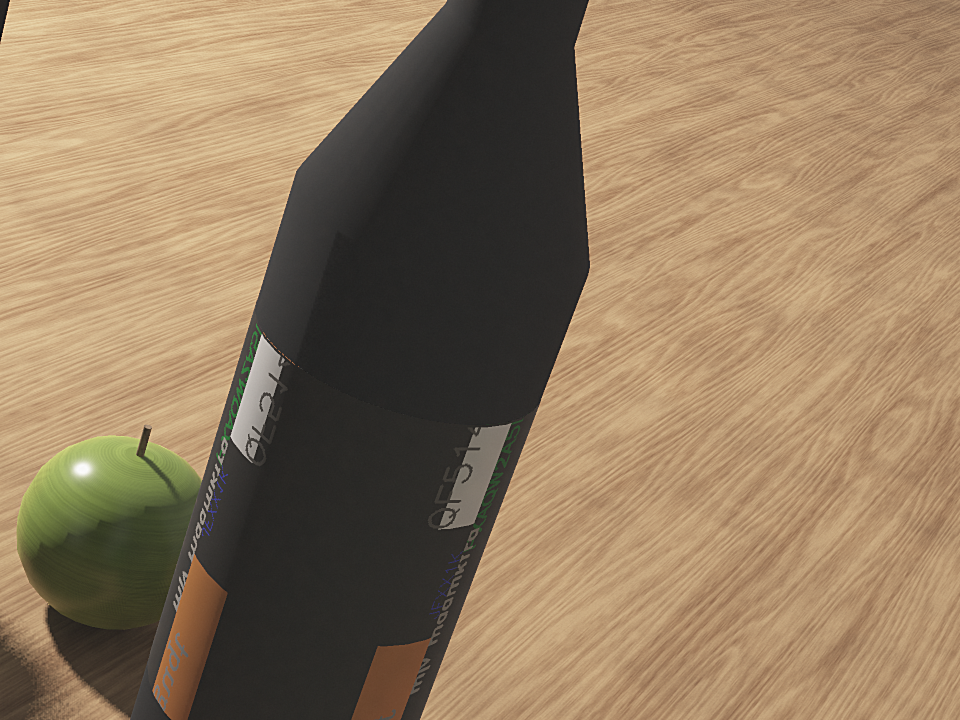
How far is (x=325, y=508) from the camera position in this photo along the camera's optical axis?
0.458m

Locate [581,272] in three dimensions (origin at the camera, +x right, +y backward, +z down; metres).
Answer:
(0.024, -0.458, -0.021)

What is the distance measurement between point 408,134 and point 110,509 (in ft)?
0.606

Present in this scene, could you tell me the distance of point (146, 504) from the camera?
0.566 m

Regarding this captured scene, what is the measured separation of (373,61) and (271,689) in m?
0.812

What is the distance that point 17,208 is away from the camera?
0.854m

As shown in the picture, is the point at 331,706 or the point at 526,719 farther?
the point at 526,719

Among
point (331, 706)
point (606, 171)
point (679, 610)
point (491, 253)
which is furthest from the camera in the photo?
point (606, 171)

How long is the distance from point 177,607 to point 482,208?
14.2 centimetres

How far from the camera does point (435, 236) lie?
43.2 cm

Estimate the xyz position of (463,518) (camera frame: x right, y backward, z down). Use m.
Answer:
(-0.004, -0.470, 0.039)

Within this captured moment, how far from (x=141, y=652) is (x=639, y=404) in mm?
352

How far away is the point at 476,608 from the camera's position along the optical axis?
26.58 inches

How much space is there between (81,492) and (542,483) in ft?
0.847

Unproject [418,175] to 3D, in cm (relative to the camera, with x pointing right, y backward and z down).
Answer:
(-1.4, -43.3, -4.2)

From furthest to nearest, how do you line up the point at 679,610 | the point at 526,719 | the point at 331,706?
the point at 679,610, the point at 526,719, the point at 331,706

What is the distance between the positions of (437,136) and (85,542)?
19.7 centimetres

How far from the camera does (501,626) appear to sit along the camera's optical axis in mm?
670

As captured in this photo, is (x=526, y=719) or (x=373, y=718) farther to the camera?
(x=526, y=719)

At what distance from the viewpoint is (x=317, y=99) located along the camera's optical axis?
113.4cm

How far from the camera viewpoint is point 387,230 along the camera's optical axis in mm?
433

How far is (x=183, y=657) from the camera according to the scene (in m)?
0.492
